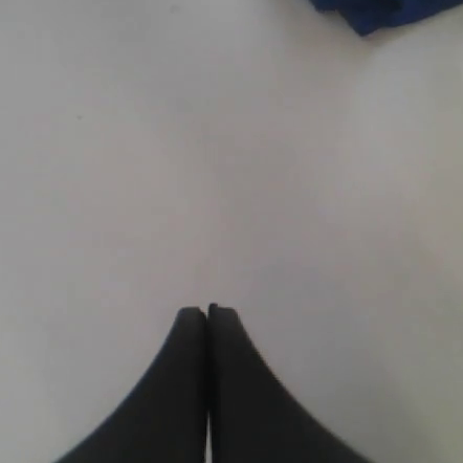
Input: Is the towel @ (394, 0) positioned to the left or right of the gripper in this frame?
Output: right
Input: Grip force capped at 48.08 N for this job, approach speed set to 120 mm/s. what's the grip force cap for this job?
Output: The grip force cap is 48.08 N.
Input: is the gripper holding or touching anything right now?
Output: No, the gripper doesn't appear to be holding anything.
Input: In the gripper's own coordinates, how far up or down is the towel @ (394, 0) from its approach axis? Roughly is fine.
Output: up 78 millimeters
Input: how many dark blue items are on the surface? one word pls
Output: One
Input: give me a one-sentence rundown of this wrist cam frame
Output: A dark gripper with its fingers together points over a mostly bare, pale surface, with part of a dark blue, fabric-like item at the top edge.
